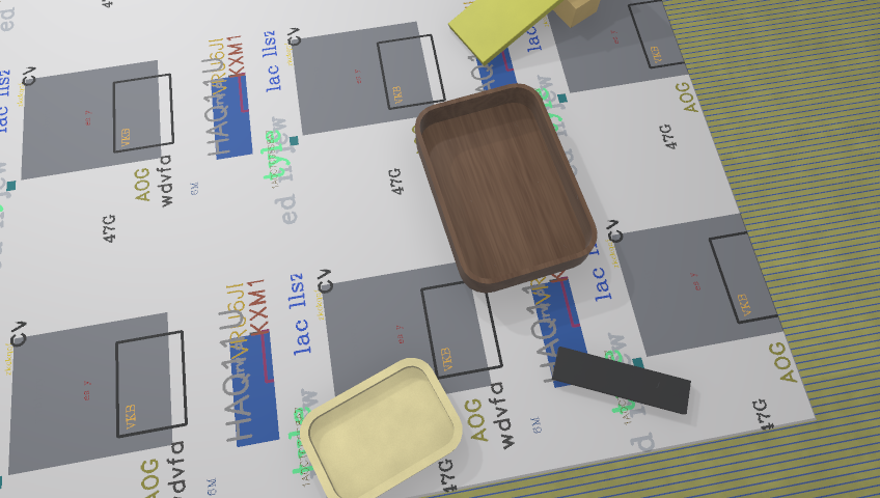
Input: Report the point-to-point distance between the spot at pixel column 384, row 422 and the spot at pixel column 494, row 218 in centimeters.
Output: 20.7 cm.
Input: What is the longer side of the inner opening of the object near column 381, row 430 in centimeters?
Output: 10.7 cm.
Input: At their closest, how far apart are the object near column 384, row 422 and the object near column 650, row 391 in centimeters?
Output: 8.6 cm.
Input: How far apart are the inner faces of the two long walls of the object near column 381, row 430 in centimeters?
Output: 7.1 cm.
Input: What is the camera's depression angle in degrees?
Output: 70 deg.
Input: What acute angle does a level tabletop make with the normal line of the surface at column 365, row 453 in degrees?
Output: 90 deg.
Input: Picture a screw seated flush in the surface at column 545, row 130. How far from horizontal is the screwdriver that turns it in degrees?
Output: 4 deg.
